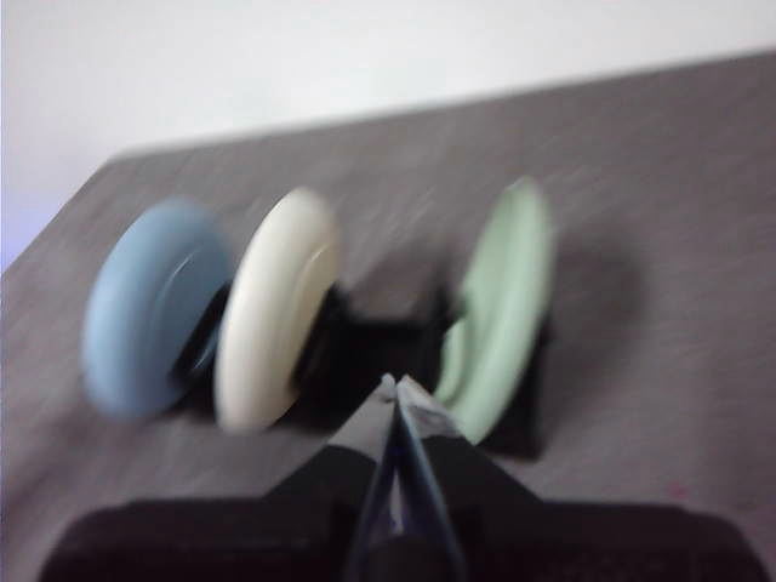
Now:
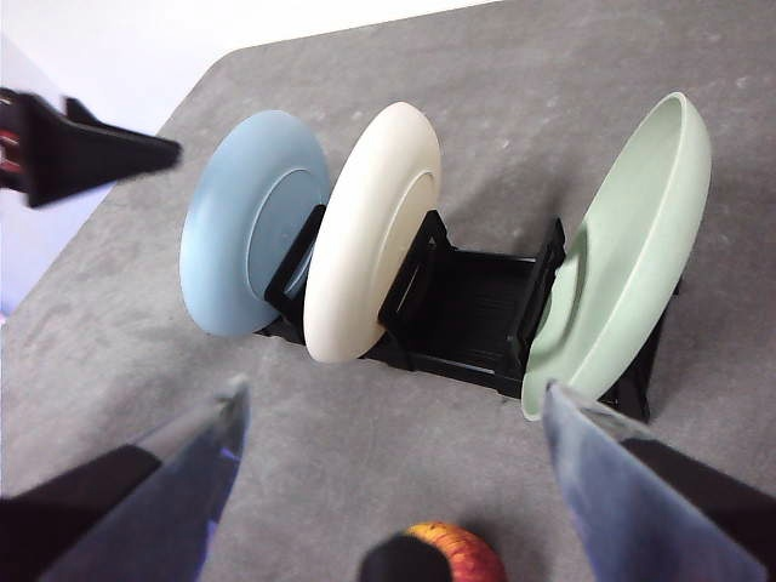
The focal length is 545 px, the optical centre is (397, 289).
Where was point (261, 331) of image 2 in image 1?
[167, 412]
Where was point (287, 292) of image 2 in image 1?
[194, 371]
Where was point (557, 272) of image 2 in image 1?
[447, 332]
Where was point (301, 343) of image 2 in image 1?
[207, 424]
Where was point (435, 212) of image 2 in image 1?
[337, 285]
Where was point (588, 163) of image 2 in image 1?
[463, 241]
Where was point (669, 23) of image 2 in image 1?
[516, 130]
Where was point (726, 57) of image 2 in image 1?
[562, 155]
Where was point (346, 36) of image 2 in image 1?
[239, 139]
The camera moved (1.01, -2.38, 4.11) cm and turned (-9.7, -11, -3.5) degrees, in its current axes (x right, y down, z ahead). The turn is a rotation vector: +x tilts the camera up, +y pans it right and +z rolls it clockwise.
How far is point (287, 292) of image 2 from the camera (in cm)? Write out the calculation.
In image 1: (194, 371)
Lens distortion: small
With the camera's turn undone = (194, 371) rotated by (9.7, 11, 3.5) degrees = (306, 267)
Parallax in y = 267 - 292 = -25 px
Pixels from centre = 267 - 289 = -22 px
Depth = (focal length × move down - pixels from centre × move ahead) / parallax = (545 × (-2.38) - (-22) × 4.11) / (-25) = (-1297.1 - (-90.42)) / (-25) = -1206.68 / (-25) = 48.3 cm
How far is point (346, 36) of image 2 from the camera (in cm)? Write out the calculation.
In image 1: (239, 139)
Lens distortion: small
With the camera's turn undone = (239, 139) rotated by (9.7, 11, 3.5) degrees = (354, 34)
Parallax in x = 354 - 346 = 8 px, too small to triangulate
Depth by eye ≈ 85.1 cm
